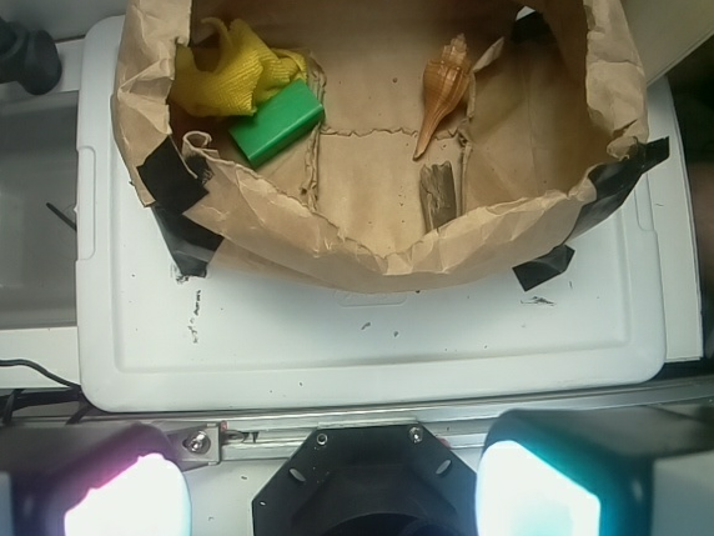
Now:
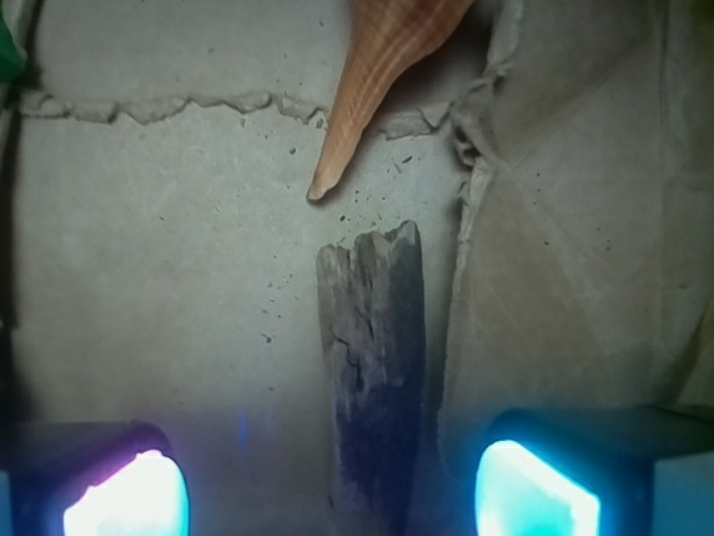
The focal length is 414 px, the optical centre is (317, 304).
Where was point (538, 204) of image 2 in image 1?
[488, 157]
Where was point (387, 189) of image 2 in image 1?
[438, 155]
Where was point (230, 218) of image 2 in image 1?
[388, 164]
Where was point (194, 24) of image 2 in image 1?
[374, 106]
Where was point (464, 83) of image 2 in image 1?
[460, 120]
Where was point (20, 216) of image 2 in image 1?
[319, 164]
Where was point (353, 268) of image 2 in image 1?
[432, 173]
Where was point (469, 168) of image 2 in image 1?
[464, 145]
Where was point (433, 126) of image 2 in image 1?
[452, 135]
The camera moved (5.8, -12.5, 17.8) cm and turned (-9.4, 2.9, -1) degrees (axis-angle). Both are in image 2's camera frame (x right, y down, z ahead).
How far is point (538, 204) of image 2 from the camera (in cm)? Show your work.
Same point in image 1: (488, 157)
Lens distortion: small
With the camera's turn undone = (488, 157) rotated by (9.4, -2.9, 1) degrees = (479, 82)
Shift in y = 82 - 204 = -122 px
Pixels from centre = 82 - 304 = -222 px
Depth = (focal length × move down - pixels from centre × move ahead) / shift = (414 × (-12.5) - (-222) × 17.8) / (-122) = (-5175 - (-3951.6)) / (-122) = -1223.4 / (-122) = 10.0 cm
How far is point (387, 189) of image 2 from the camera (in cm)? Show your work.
Same point in image 1: (438, 155)
Lens distortion: small
With the camera's turn undone = (438, 155) rotated by (9.4, -2.9, 1) degrees = (427, 78)
Shift in y = 78 - 189 = -111 px
Pixels from centre = 78 - 304 = -226 px
Depth = (focal length × move down - pixels from centre × move ahead) / shift = (414 × (-12.5) - (-226) × 17.8) / (-111) = (-5175 - (-4022.8)) / (-111) = -1152.2 / (-111) = 10.4 cm
